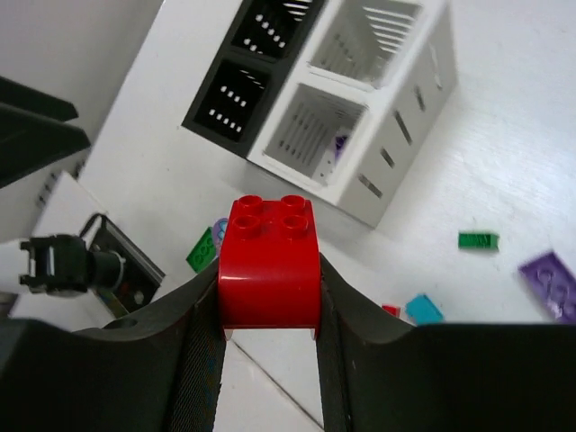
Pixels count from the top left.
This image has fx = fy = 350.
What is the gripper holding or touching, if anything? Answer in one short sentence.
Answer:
The gripper is holding a red toy brick between its black fingers.
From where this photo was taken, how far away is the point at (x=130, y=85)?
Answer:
68.7 cm.
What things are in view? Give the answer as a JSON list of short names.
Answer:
["red toy brick", "black gripper fingers", "white bin", "black bin", "green toy bricks", "blue toy brick", "purple toy brick", "small red toy brick", "white tabletop"]
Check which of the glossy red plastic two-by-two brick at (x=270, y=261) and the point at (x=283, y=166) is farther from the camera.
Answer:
The point at (x=283, y=166).
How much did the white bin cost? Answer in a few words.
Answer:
Can't tell from the photo.
